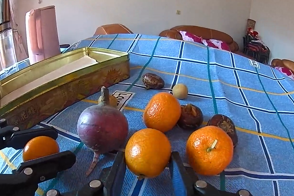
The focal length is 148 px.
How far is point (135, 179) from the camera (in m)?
0.127
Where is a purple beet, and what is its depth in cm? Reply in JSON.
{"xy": [102, 130], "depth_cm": 12.4}
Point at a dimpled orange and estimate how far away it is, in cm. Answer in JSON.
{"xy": [148, 152], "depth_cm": 10.2}
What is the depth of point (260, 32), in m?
2.632
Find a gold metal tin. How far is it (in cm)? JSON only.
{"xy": [67, 86], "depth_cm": 20.2}
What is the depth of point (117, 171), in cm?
9.1
